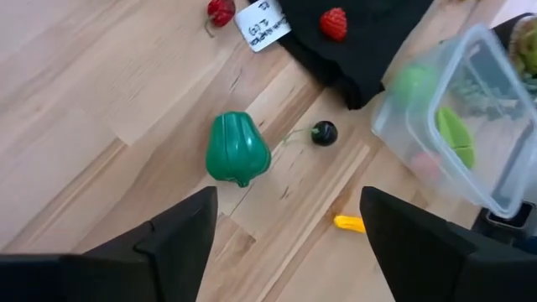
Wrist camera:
<question>Suppose something hits the red berry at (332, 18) on the side next to the green pepper at (239, 156). Does the red berry move left or right in the image?
1) left
2) right</question>
<answer>2</answer>
<question>Would pushing the red berry toward the gripper mean moving it rightward in the camera's view?
1) no
2) yes</question>
<answer>1</answer>
